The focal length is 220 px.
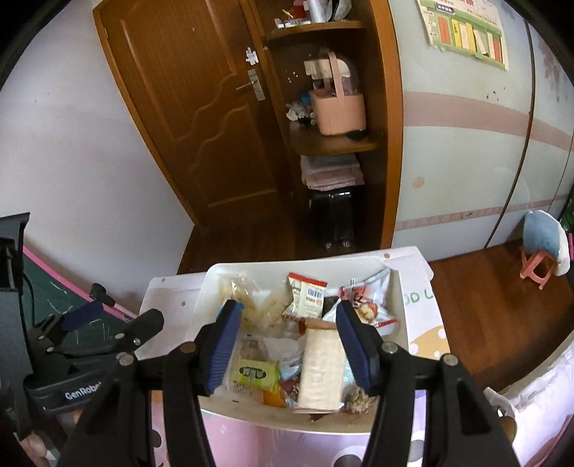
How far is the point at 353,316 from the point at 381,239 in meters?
0.880

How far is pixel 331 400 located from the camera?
0.214 metres

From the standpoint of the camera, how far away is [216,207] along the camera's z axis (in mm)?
1564

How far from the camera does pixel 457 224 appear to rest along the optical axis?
0.841 m

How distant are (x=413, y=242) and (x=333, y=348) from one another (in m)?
0.888

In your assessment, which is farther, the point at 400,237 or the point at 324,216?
the point at 324,216

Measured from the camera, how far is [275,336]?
0.327 metres

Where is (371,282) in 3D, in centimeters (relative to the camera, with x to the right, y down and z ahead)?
(13.3, 5.5, 32.8)

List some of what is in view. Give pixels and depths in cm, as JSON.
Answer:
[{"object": "wafer packet", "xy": [321, 366], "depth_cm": 23.8}]

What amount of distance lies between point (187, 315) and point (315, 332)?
11.94 inches

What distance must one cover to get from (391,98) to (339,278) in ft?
1.676

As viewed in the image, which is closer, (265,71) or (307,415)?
(307,415)

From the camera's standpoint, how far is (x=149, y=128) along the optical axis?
104.9 cm

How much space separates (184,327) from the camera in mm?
409

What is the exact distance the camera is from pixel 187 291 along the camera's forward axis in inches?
18.49

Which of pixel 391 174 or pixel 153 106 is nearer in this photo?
pixel 391 174

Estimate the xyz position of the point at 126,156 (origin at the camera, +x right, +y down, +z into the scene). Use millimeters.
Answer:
(-942, -527, 945)

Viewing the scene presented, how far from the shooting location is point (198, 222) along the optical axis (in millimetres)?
1665
